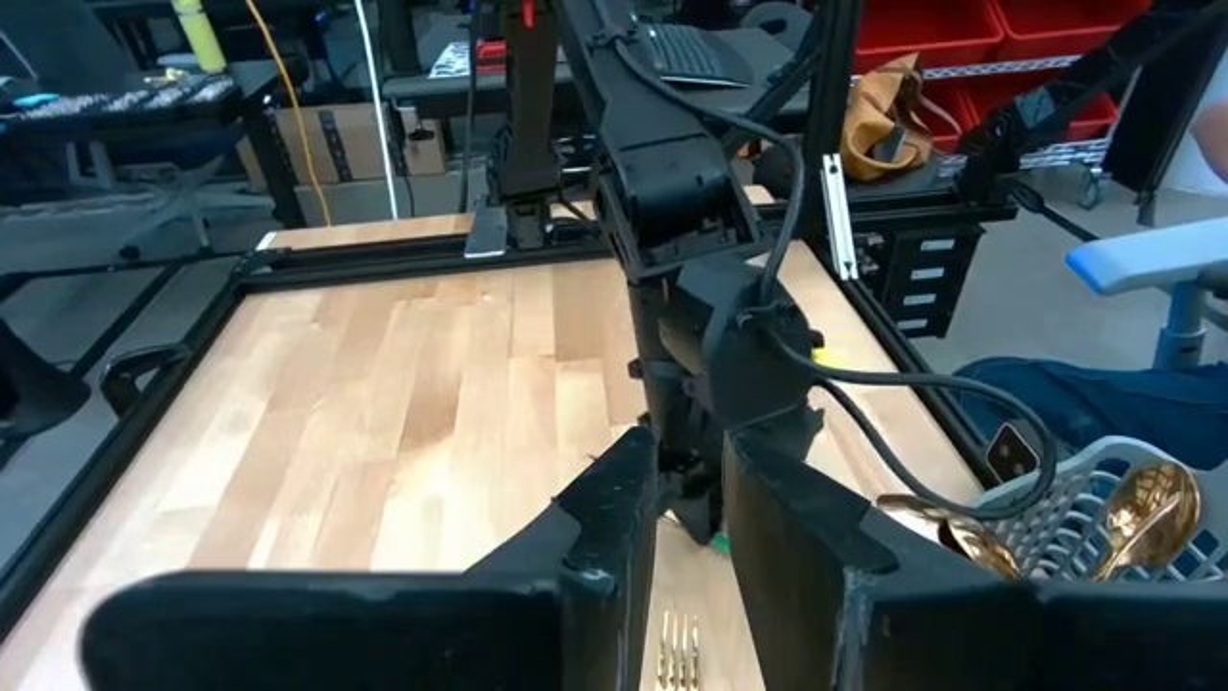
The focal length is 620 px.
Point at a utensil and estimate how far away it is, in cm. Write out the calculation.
Position in the image: (1154, 507)
Edges: (1140, 565), (1163, 461)
Span in pixels = sqrt((1163 - 1140)**2 + (565 - 461)**2) = 107 px
Actual span ~ 4.9 cm
Depth = focal length * actual span / span in pixels = 620 * 4.9 / 107 = 28.4 cm
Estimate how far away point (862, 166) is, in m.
1.564
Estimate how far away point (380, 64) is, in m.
1.000
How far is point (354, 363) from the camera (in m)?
0.651
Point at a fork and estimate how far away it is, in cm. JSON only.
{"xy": [680, 626], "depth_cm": 40.4}
